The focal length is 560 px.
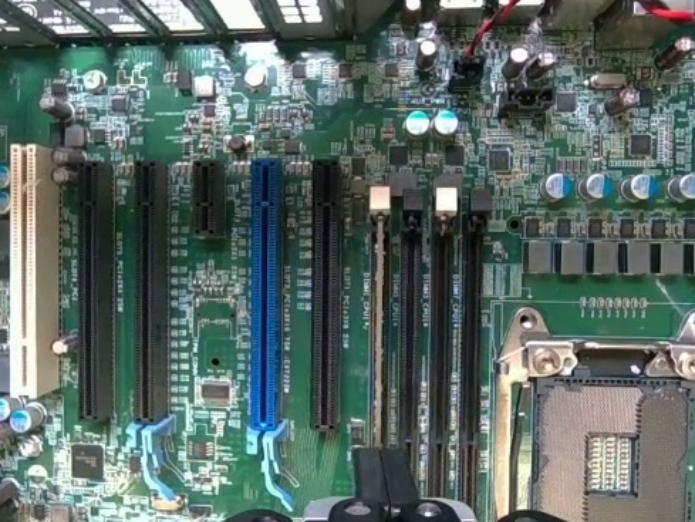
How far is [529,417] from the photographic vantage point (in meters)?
0.189

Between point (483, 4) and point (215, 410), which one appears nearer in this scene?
point (483, 4)

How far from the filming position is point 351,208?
0.193 metres

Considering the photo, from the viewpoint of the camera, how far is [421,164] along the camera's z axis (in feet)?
0.625

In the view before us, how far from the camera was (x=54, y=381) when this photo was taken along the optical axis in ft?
0.641

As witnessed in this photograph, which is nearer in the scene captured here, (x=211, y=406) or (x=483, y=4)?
(x=483, y=4)

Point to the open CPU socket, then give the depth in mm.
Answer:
[611,443], 187 mm

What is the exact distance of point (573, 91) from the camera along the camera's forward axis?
18.6cm

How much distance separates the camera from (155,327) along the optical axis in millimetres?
192

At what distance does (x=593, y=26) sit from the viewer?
18.3 cm

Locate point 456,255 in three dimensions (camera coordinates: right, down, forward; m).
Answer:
(0.037, -0.002, 0.190)

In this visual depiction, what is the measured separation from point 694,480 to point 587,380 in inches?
1.90

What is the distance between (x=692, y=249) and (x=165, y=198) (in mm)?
176

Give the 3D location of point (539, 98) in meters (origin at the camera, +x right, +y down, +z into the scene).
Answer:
(0.061, -0.052, 0.179)

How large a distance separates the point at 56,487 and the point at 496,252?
17.9 centimetres

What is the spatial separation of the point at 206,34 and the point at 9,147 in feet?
0.274

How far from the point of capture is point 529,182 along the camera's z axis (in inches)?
7.41
